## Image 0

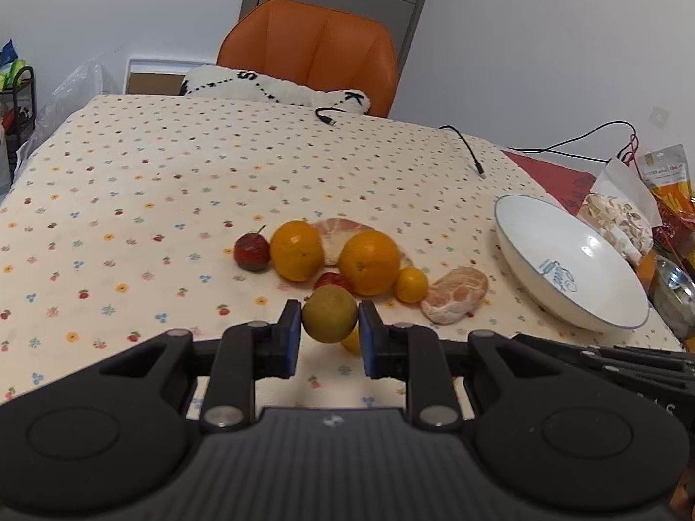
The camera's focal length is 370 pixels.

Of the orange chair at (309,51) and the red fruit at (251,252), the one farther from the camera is the orange chair.
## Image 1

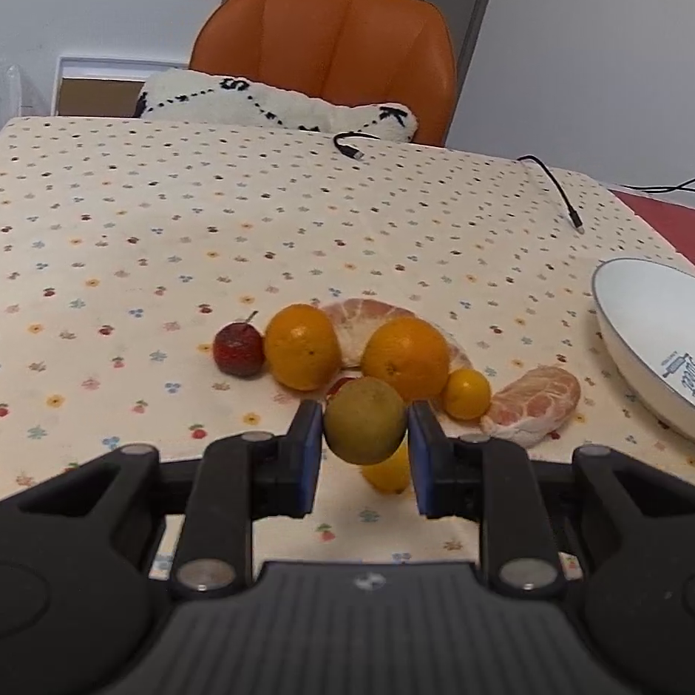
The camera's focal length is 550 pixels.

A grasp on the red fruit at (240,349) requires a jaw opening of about 2.4 cm.
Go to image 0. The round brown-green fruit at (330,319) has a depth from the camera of 14.3 cm.
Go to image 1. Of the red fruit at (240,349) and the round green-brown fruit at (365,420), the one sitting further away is the red fruit.
